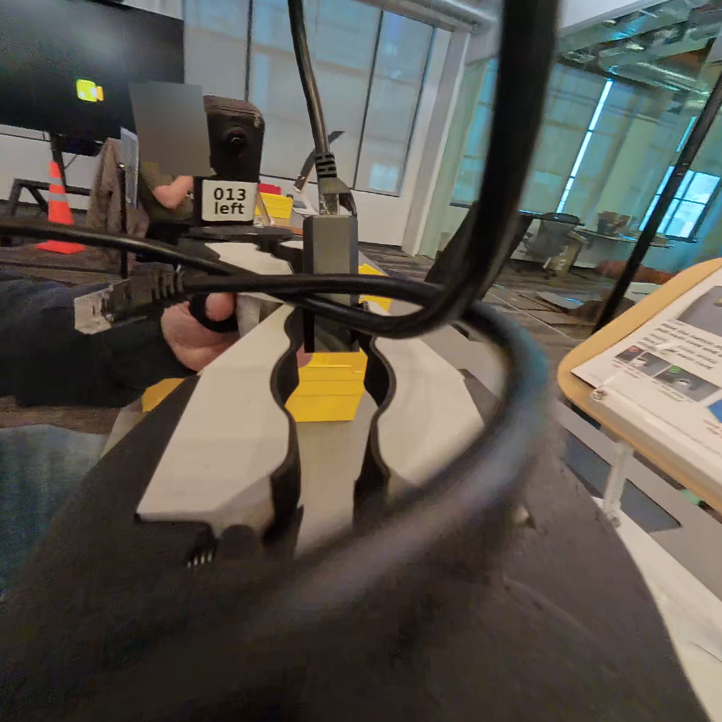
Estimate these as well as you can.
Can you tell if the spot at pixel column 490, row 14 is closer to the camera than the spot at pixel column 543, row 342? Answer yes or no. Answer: No
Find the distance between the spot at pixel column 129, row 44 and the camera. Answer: Looks like 2.60 meters.
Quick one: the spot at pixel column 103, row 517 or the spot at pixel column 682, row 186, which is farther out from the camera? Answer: The spot at pixel column 682, row 186, it's more distant.
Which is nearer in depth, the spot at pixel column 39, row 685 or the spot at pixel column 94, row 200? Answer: Should be the spot at pixel column 39, row 685.
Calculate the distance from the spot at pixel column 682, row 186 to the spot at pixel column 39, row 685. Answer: That's roughly 7.14 meters.
